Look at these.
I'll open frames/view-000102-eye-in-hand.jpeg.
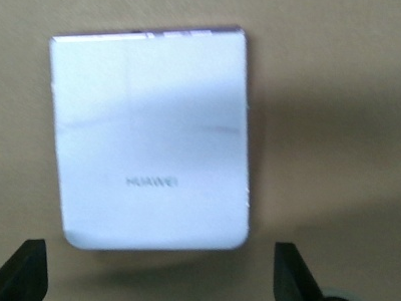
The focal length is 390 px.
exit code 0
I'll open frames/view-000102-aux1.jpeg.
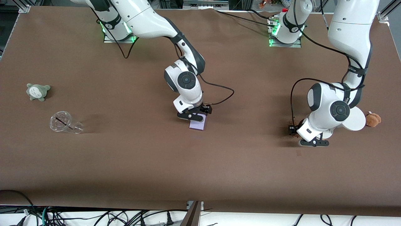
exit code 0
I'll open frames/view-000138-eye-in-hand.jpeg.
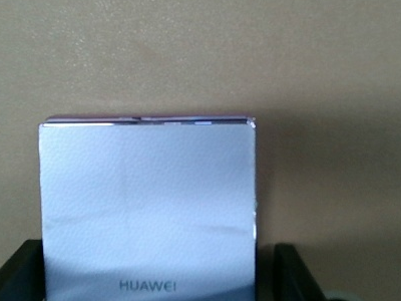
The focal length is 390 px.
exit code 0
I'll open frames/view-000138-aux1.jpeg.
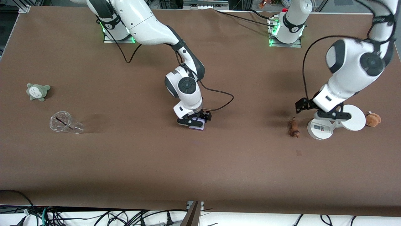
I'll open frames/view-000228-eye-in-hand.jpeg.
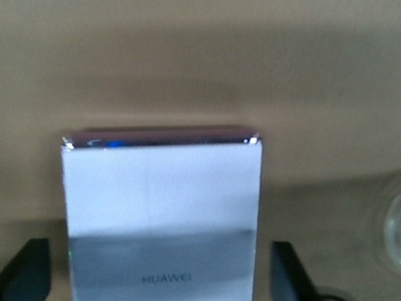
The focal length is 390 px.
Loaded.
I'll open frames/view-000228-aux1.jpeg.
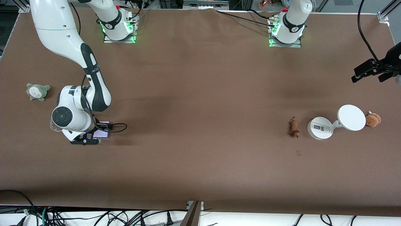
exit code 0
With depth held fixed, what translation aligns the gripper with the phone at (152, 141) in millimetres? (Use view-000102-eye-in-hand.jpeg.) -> left: 3; up: 50
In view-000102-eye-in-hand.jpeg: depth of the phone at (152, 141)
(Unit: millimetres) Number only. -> 146
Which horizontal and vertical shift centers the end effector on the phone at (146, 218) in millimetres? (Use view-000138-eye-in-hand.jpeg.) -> left: 4; up: 27
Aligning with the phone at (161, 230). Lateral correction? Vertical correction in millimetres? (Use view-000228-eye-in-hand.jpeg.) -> left: 0; up: 16
